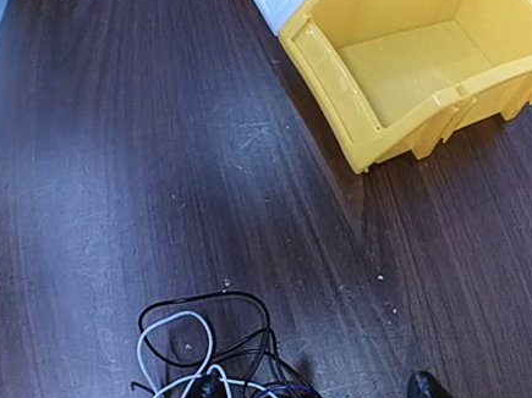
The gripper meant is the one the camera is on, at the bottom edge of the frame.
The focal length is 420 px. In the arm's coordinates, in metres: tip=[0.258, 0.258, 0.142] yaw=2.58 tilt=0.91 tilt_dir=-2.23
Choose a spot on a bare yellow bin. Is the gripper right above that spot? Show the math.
Bare yellow bin: pixel (411, 48)
Where the gripper would land: (291, 388)
Gap right in the picture ≈ 0.097 m
Gap up in the picture ≈ 0.246 m
Picture right, in the arm's axes = (cos(yaw), sin(yaw)) = (cos(2.58), sin(2.58)) = (-0.846, 0.533)
Picture up, in the arm's axes = (-sin(yaw), cos(yaw)) = (-0.533, -0.846)
Move = gap right · picture right + gap up · picture up = 0.097 · (-0.846, 0.533) + 0.246 · (-0.533, -0.846) = (-0.213, -0.156) m
Goal = tip + move = (0.258, 0.258) + (-0.213, -0.156) = (0.045, 0.102) m
Length of the move = √((-0.213)² + (-0.156)²) = 0.264 m
Lined up (within 0.02 m)? 0.264 ≥ 0.02, so no
